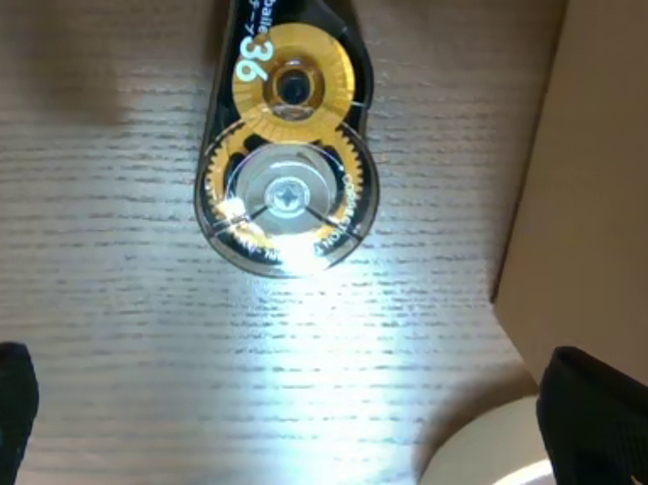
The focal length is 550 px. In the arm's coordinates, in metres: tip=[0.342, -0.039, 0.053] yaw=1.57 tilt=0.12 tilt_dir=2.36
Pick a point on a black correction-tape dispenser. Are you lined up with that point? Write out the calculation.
Black correction-tape dispenser: pixel (285, 156)
Where the gripper would land: (262, 238)
Offset right in the image ≈ 0.005 m
Offset up in the image ≈ 0.023 m
Image right, in the arm's axes = (cos(yaw), sin(yaw)) = (cos(1.57), sin(1.57)) = (0.001, 1.000)
Image up, in the arm's axes = (-sin(yaw), cos(yaw)) = (-1.000, 0.001)
Move = offset right × image right + offset up × image up = 0.005 × (0.001, 1.000) + 0.023 × (-1.000, 0.001) = (-0.023, 0.005) m
Target = tip + move = (0.342, -0.039) + (-0.023, 0.005) = (0.319, -0.034) m
Distance to move = √((-0.023)² + 0.005²) = 0.024 m
Lined up (within 0.02 m)? 0.024 ≥ 0.02, so no
